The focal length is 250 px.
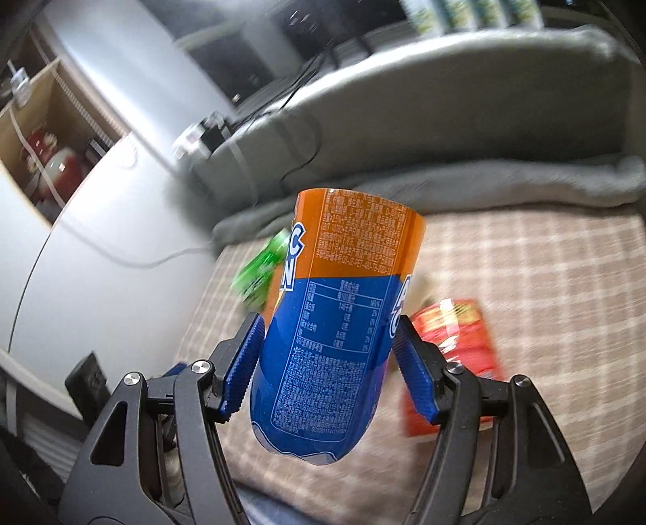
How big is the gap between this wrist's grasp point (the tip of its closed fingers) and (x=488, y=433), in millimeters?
182

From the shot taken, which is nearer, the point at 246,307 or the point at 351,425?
the point at 351,425

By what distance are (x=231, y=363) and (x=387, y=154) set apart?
33.9 centimetres

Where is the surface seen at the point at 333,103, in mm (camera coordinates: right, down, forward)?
(12, -205, 290)

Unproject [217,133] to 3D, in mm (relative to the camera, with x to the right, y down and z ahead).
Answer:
(-215, -244, 421)

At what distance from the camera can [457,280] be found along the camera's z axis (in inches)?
9.69

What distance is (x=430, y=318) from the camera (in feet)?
0.54

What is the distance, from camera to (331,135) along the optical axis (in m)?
0.34

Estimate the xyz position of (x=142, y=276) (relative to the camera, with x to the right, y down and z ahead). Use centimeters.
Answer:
(-42.7, 4.9, 46.9)

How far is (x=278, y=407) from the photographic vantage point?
8.4cm

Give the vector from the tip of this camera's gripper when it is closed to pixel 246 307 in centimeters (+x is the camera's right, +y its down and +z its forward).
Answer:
(-13.7, 5.3, 28.4)

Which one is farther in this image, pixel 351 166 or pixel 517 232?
pixel 351 166

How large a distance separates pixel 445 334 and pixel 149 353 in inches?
24.22

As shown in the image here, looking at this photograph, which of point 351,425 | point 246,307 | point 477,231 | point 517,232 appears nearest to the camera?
point 351,425

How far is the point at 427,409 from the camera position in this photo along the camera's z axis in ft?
0.22

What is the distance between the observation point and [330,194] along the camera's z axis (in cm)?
8.7

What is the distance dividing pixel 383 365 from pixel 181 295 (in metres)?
0.60

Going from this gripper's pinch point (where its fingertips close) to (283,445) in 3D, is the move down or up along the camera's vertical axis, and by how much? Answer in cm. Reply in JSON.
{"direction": "down", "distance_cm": 4.3}

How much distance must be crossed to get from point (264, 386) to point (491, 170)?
0.32 meters

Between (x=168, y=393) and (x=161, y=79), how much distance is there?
0.79m

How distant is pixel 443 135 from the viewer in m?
0.27

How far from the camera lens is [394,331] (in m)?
0.10

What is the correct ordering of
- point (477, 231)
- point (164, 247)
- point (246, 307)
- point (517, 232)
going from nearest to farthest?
point (517, 232) < point (477, 231) < point (246, 307) < point (164, 247)

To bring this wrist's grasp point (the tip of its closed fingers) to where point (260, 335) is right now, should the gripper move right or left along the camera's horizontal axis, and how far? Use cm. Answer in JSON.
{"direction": "left", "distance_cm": 3.1}

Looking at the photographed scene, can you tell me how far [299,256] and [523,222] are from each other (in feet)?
0.94

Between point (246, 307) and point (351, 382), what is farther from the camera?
point (246, 307)

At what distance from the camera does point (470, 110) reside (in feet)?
0.74
